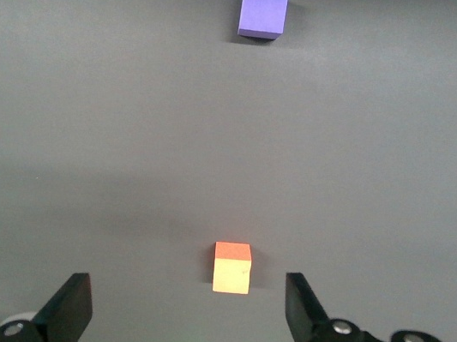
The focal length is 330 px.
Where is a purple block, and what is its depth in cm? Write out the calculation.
Position in the image: (265, 3)
Edge pixels: (241, 8), (285, 14)
Size in the image = √((285 − 241)² + (14 − 8)²) = 44 px
Physical size ≈ 6.2 cm
Depth = focal length × physical size / size in the image = 330 × 6.2 / 44 = 46.5 cm
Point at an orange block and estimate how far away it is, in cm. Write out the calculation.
Position in the image: (232, 256)
Edge pixels: (230, 293), (234, 243)
Size in the image = √((234 − 230)² + (293 − 243)²) = 50 px
Physical size ≈ 8.4 cm
Depth = focal length × physical size / size in the image = 330 × 8.4 / 50 = 55.4 cm
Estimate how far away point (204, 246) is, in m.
0.607
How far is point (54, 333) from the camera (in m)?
0.117
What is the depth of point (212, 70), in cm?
53.6
